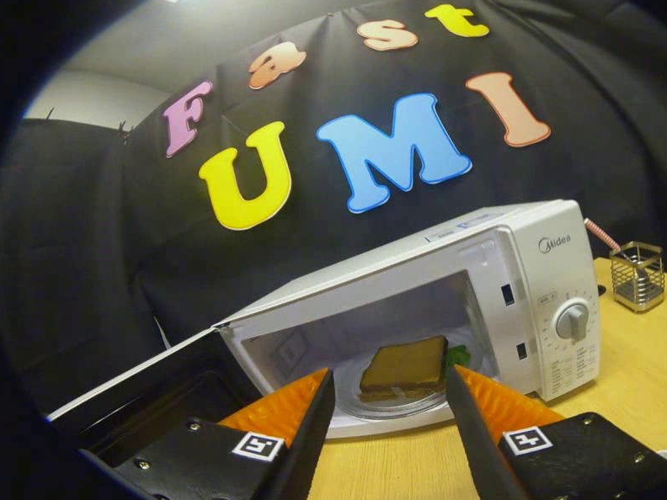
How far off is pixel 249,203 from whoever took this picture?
Approx. 755 mm.

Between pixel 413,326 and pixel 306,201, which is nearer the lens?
Pixel 413,326.

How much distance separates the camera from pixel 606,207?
Approx. 438 mm.

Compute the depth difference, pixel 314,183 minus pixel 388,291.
Approx. 452 mm.

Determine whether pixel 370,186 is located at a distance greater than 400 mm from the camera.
Yes.

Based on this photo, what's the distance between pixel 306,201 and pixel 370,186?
Approx. 172 mm.

